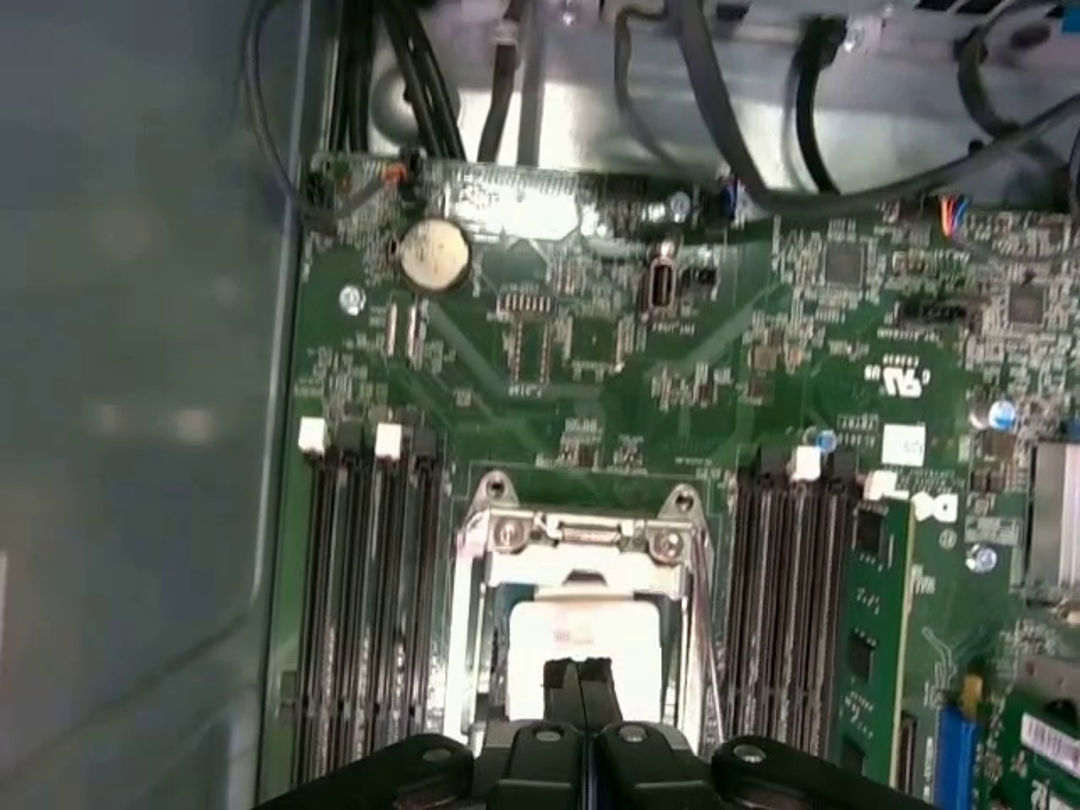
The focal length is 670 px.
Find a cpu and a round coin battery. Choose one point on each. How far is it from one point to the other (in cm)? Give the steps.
Cpu: at (584, 630), depth ~ 18.8 cm
Round coin battery: at (434, 253), depth ~ 19.1 cm
Gap across the image ~ 11.5 cm
Depth gap = 19.1 - 18.8 = 0.3 cm
Distance = sqrt(gap across the image**2 + depth gap**2) = sqrt(11.5**2 + 0.3**2) = 11.5 cm
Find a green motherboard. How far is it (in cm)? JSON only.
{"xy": [574, 378], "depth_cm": 19.8}
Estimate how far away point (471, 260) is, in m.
0.197
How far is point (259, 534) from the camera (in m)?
0.187
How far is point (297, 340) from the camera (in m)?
0.196
